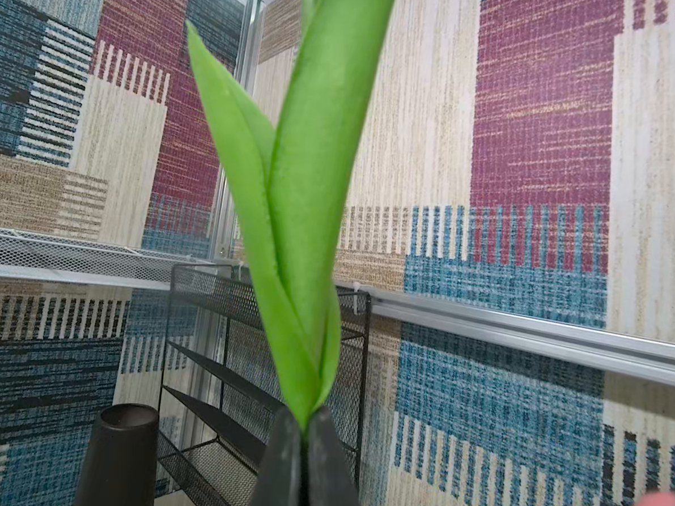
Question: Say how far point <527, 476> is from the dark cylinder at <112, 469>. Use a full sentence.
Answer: The direct distance between point <527, 476> and the dark cylinder at <112, 469> works out to 43.3cm.

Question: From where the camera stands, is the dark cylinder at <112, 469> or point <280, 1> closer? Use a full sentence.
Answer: Between point <280, 1> and the dark cylinder at <112, 469>, the nearer to the camera turns out to be the dark cylinder at <112, 469>.

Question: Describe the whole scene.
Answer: A gripper holds a green plant stem with leaves up close in the middle of the view. Behind it are a black mesh rack and a dark, tapered cylindrical object. The walls are covered in a patchwork pattern of maroon, blue, cream and tan, with metal rails running across them.

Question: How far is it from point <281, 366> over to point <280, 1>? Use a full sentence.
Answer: A straight line from point <281, 366> to point <280, 1> would be 85.5cm long.

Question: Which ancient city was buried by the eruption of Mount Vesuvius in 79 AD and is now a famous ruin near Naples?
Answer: Pompeii

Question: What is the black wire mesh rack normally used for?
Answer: It is normally used for holding and organizing things such as papers or files.

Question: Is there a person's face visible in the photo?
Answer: No, there is no face visible in the photo.

